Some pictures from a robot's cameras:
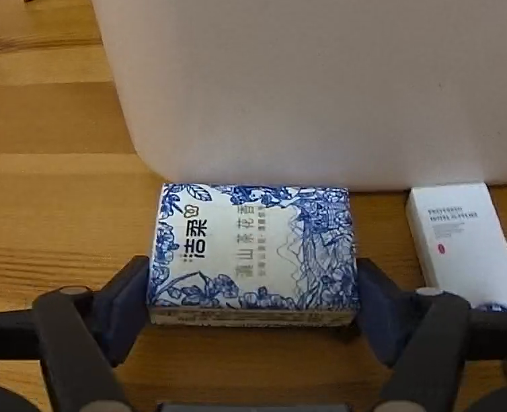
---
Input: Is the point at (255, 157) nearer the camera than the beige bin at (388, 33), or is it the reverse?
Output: the beige bin at (388, 33)
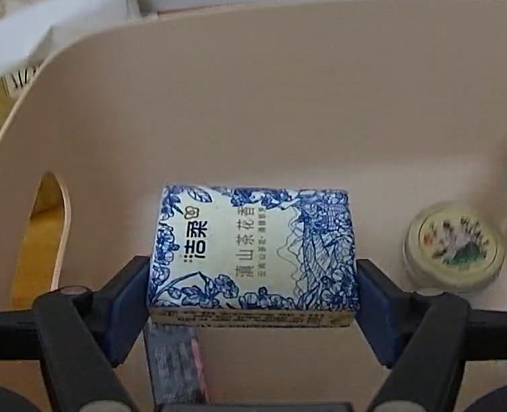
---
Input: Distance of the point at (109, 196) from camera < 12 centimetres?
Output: no
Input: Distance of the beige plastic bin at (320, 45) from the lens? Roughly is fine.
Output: 23 centimetres
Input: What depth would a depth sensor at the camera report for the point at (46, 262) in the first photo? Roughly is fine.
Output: 17 centimetres
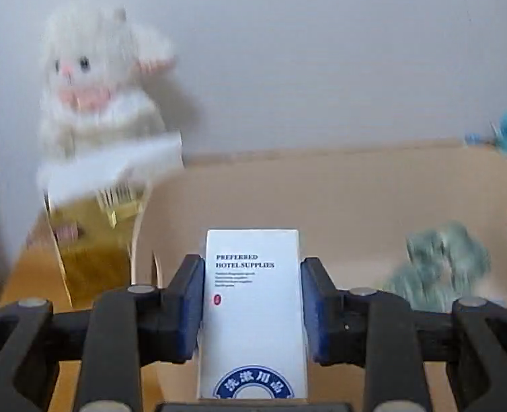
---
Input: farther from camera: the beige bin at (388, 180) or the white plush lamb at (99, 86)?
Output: the white plush lamb
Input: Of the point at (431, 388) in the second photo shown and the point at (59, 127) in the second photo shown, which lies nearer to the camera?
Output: the point at (431, 388) in the second photo shown
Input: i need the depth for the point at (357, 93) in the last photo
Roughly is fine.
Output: 64 centimetres
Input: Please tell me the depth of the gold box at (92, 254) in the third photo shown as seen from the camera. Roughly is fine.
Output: 40 centimetres
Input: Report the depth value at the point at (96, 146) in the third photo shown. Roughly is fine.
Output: 50 centimetres
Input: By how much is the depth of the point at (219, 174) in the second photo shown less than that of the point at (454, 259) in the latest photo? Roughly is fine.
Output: 7 centimetres
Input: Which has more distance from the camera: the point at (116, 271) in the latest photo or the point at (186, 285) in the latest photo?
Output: the point at (116, 271) in the latest photo
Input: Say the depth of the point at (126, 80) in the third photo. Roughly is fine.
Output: 51 centimetres
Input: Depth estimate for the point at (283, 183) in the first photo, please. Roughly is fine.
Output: 17 centimetres
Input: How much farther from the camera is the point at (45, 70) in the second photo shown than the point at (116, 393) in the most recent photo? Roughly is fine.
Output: 13 centimetres
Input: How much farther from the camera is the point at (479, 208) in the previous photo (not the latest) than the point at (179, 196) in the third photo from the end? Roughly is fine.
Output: 12 centimetres
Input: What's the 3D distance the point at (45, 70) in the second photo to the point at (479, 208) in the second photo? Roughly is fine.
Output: 24 centimetres
